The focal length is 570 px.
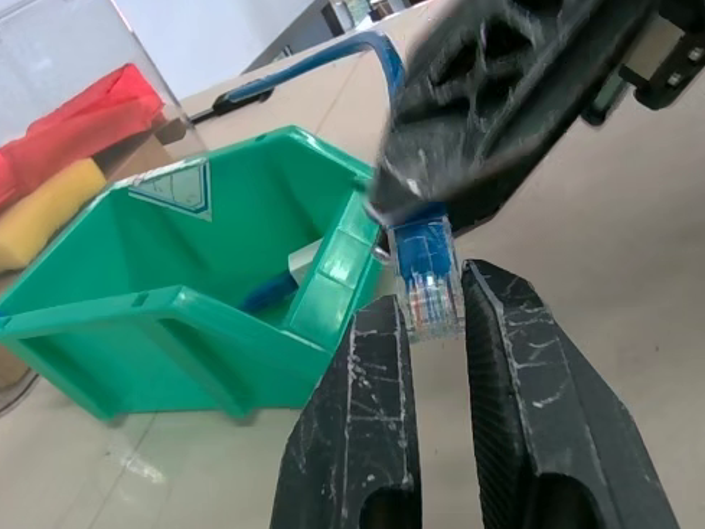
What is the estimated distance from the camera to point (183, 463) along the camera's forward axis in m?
0.248

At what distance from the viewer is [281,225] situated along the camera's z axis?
1.006ft

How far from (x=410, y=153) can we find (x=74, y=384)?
0.256m

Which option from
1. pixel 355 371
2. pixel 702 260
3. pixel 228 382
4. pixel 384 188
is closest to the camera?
pixel 355 371

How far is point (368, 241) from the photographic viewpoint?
25.7 cm

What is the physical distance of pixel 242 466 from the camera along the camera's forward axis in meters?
0.229

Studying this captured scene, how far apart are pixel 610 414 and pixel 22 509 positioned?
12.20 inches

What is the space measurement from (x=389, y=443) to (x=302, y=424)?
0.011 meters

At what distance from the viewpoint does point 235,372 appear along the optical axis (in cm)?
23.5

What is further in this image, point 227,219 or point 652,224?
point 227,219

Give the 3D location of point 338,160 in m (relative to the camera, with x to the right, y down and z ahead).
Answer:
(-0.006, -0.049, 0.269)

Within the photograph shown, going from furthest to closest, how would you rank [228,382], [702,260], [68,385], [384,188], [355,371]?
1. [68,385]
2. [228,382]
3. [702,260]
4. [384,188]
5. [355,371]

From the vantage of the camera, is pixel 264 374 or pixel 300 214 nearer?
pixel 264 374

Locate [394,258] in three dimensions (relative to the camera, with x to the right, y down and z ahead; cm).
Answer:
(0.7, -0.1, 10.0)

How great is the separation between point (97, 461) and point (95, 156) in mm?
262

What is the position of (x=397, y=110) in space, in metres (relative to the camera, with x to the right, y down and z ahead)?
(0.008, -0.027, 0.099)

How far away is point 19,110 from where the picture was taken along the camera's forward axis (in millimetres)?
423

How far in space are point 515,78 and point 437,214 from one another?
0.084 ft

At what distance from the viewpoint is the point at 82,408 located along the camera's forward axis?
326 mm

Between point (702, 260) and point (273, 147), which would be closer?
point (702, 260)

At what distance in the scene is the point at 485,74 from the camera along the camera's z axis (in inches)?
3.61

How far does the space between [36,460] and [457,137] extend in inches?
12.21

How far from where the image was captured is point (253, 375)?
9.12 inches
